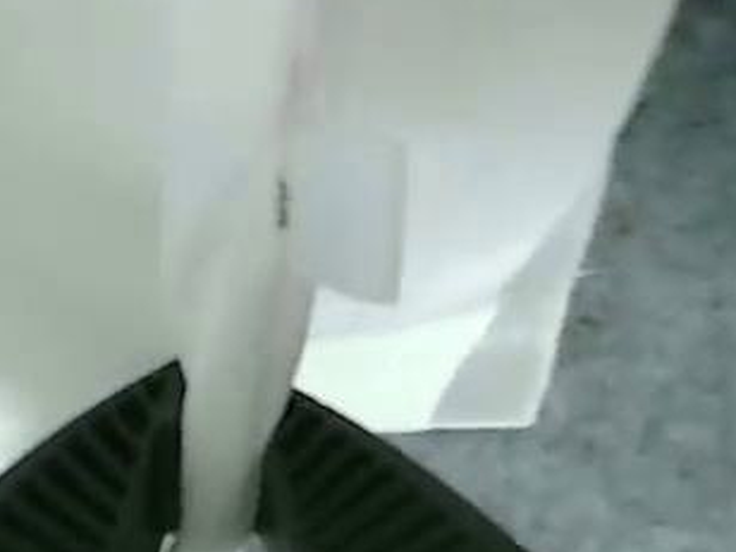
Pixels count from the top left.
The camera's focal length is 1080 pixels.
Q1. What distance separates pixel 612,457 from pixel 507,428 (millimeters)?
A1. 21 mm.

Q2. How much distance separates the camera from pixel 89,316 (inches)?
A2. 6 in.

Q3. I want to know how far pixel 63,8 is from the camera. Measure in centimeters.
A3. 14 cm.

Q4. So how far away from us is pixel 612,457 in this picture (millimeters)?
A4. 186 mm.

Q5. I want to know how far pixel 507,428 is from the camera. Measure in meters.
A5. 0.18 m.

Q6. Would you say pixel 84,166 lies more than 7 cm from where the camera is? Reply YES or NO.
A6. YES.

